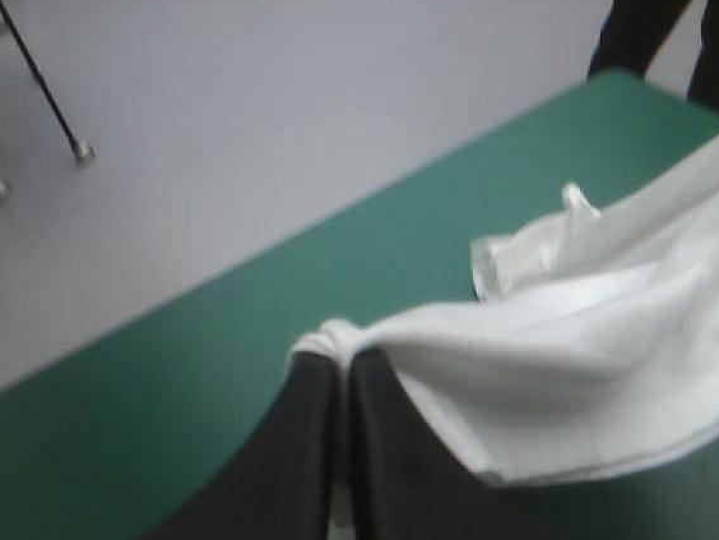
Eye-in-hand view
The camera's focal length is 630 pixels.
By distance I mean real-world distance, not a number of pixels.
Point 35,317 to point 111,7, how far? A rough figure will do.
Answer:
approx 8 feet
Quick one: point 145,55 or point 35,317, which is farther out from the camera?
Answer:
Point 145,55, it's more distant.
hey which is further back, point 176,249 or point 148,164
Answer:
It would be point 148,164.
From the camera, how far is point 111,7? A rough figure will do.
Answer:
Maybe 12 feet.
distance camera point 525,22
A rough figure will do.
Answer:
Point 525,22 sits about 9 feet away.
